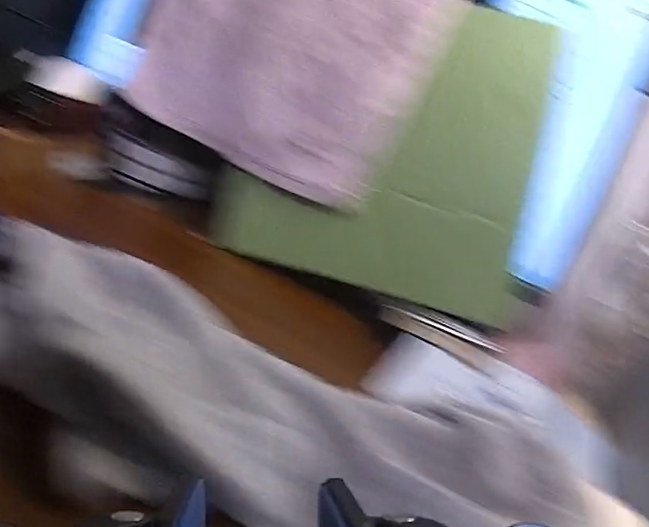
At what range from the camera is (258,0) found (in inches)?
23.79

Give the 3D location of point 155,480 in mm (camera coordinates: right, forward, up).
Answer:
(-78, 259, -100)

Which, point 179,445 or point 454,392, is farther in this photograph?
point 454,392

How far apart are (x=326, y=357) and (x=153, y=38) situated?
42.1 cm

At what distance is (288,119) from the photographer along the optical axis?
59.6 cm

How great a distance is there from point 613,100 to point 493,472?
41.9cm

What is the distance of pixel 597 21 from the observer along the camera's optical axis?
53.1 cm

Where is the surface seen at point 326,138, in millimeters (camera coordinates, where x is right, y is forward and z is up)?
(3, 587, 123)

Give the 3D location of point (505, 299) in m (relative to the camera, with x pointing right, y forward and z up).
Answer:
(0.174, 0.562, -0.031)

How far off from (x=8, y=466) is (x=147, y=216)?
0.430 metres

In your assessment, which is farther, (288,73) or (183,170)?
(183,170)

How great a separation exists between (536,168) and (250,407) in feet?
1.250

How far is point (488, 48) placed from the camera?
21.67 inches

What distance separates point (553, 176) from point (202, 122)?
14.57 inches

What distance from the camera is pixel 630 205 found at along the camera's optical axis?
23.30 inches

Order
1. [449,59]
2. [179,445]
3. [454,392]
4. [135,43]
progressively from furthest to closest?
[135,43] → [449,59] → [454,392] → [179,445]

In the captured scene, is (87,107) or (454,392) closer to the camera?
(454,392)

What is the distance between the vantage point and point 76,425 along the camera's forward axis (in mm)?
256

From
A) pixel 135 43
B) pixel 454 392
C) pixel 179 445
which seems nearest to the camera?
pixel 179 445

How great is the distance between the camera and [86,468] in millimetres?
241

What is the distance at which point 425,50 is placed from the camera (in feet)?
1.842

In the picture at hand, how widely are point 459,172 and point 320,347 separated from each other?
216 mm

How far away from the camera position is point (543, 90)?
21.26 inches
